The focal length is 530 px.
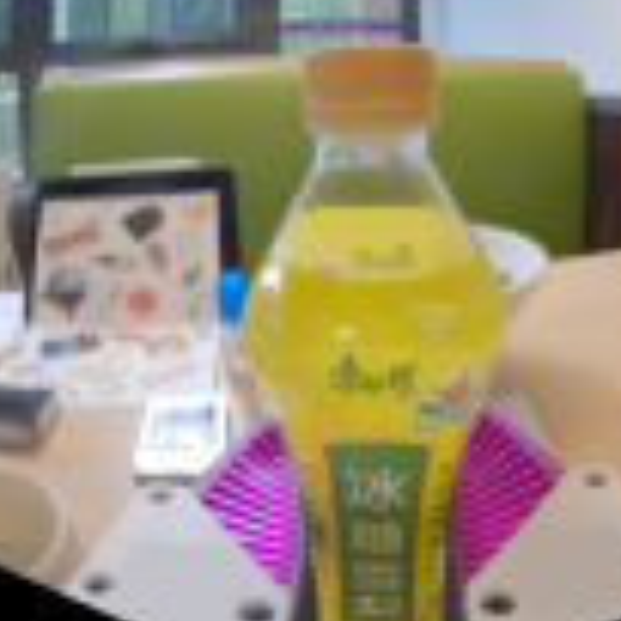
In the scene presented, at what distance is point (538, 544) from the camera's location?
80mm

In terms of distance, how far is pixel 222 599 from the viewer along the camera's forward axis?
0.075 metres

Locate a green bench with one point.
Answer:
[240, 130]

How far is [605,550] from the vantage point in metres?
0.073

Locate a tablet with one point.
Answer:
(130, 264)

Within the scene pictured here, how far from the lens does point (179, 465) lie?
14.33 inches

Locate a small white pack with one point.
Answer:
[9,417]

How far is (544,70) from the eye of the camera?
1.187 m

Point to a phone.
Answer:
[185, 435]

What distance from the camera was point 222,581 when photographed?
0.079 meters

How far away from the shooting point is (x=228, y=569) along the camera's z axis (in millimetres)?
82
